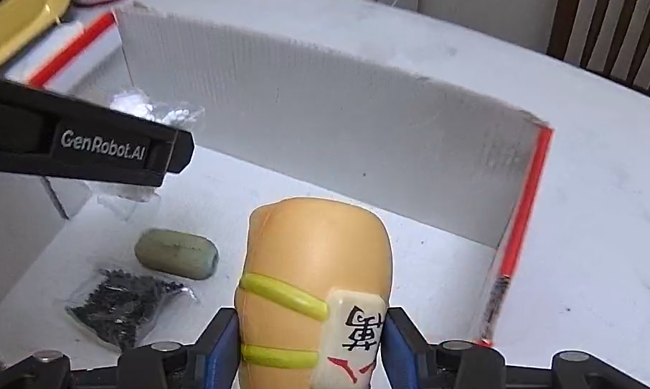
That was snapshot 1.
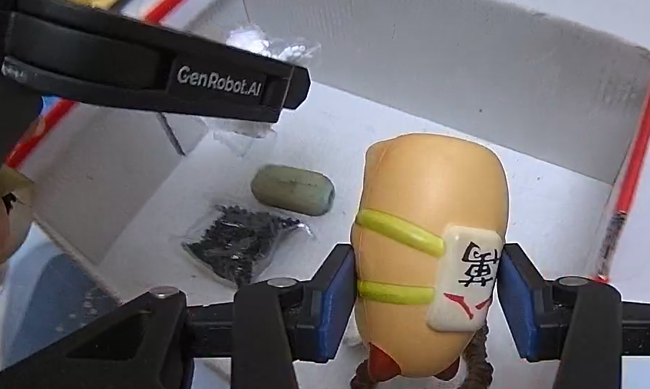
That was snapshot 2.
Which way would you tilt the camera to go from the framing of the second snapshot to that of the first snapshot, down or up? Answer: Up.
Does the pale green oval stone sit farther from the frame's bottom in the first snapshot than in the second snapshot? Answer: No.
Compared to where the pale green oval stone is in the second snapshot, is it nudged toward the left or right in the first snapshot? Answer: Left.
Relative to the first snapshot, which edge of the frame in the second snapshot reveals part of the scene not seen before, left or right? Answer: Left.
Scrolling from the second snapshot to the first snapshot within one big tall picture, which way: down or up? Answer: Up.
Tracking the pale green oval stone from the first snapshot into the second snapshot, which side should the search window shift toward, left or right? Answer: Right.
